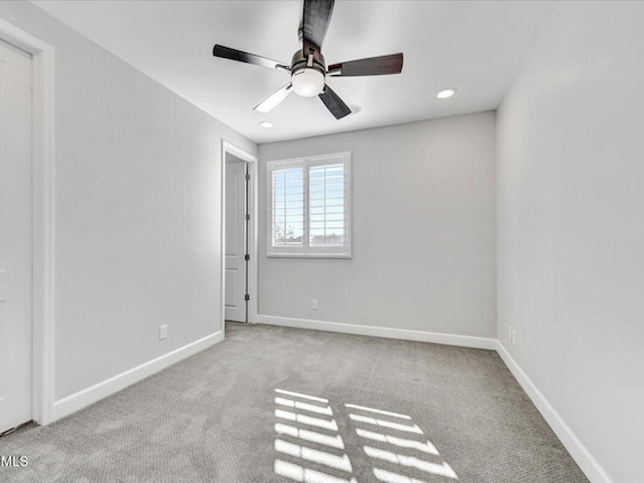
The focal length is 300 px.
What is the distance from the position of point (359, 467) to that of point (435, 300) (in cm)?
232

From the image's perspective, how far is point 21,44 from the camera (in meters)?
1.71

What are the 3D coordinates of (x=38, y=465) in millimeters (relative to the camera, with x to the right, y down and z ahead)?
(-1434, 1127, 1451)

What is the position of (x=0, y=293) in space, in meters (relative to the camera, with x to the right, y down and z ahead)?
(-1.86, 0.30, 1.65)

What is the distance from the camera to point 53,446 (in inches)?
62.8

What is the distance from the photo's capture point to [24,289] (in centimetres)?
175

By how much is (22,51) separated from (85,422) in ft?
7.58

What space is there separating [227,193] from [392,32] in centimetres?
305

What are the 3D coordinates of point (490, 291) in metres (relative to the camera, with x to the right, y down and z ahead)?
(1.82, 0.54, 3.36)

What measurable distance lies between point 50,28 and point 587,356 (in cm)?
354

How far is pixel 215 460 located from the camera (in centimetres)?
154

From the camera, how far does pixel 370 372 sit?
2718 mm

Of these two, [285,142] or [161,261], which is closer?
[161,261]

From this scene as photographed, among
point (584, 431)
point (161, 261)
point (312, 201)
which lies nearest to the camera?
point (584, 431)

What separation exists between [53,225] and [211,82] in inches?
67.0

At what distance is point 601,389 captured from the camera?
1.38m

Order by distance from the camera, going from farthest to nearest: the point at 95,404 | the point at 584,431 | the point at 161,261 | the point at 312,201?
the point at 312,201 > the point at 161,261 > the point at 95,404 > the point at 584,431

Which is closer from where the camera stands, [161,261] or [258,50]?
[258,50]

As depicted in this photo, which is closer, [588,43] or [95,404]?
[588,43]

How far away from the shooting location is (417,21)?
1965 millimetres

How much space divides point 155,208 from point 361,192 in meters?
2.34

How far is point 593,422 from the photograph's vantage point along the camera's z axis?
145cm

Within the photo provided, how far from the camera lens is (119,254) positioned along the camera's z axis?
2281 mm
